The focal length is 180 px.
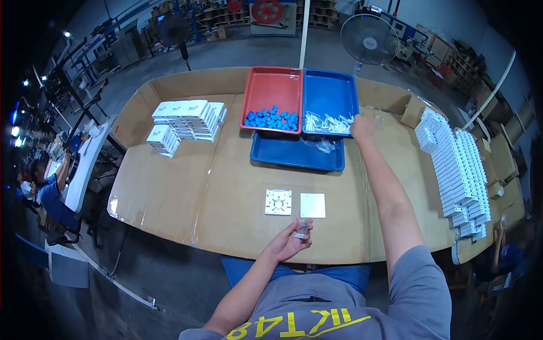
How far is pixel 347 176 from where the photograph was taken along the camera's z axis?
627 mm

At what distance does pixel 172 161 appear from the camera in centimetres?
67.7

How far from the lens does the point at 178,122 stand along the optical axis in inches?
24.68

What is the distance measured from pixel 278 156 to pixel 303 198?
180mm

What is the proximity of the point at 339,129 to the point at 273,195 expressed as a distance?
364 mm

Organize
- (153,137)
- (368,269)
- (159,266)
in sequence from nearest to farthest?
(368,269) < (153,137) < (159,266)

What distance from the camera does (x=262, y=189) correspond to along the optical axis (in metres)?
0.61

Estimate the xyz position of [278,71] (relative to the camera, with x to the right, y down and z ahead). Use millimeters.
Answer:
(28, -446, 701)

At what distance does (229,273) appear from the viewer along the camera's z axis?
0.53 m

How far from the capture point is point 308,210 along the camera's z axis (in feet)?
1.86

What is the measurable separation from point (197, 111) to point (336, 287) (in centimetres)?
73.3

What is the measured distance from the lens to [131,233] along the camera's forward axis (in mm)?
1126

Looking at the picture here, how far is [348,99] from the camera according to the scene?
26.47 inches

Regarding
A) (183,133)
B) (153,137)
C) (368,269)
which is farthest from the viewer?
(183,133)

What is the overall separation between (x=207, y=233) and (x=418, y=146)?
3.513 feet

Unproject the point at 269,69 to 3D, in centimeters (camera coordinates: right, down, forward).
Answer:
(-1.3, -46.0, 71.1)

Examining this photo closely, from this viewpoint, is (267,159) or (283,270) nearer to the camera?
(283,270)

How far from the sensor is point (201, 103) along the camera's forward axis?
601 mm

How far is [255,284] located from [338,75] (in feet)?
2.83

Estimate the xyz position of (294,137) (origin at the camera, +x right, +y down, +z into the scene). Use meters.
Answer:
(0.093, -0.133, 0.700)

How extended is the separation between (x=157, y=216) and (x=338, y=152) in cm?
76.6

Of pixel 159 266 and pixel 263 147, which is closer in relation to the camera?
pixel 263 147

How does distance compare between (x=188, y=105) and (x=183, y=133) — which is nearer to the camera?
(x=188, y=105)
